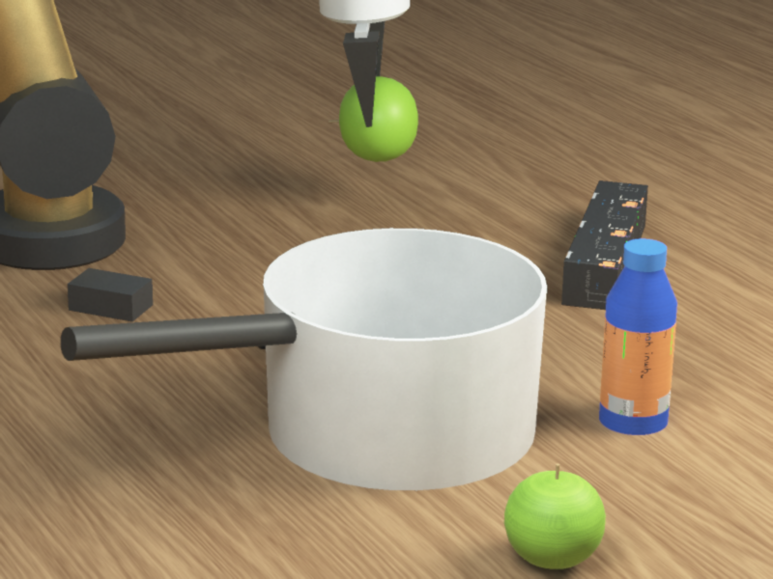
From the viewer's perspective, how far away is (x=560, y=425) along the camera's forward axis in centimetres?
151.1

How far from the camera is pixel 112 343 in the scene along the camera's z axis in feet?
4.32

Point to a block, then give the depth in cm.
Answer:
(110,294), 166.2 cm

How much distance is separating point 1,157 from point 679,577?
70.6cm

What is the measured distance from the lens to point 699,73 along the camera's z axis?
2.30 metres

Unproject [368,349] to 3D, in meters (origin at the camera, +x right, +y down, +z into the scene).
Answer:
(-0.012, 0.040, 1.374)

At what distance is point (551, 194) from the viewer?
1.95 metres

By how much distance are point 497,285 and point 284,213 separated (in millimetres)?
402

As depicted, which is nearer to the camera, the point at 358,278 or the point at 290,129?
the point at 358,278

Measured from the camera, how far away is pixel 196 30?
2422mm

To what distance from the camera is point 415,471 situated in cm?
141.1

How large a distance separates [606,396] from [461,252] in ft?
0.51

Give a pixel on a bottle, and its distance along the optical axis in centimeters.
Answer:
(639, 343), 146.8 centimeters

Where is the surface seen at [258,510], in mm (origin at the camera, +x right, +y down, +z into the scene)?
(-86, 149, 1389)

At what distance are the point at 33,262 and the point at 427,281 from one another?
1.253 feet

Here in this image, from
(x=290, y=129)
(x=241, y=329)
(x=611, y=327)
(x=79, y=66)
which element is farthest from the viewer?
(x=79, y=66)

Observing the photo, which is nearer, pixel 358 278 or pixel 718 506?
pixel 718 506

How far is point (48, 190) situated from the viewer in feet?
5.70

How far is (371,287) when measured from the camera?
1.56 m
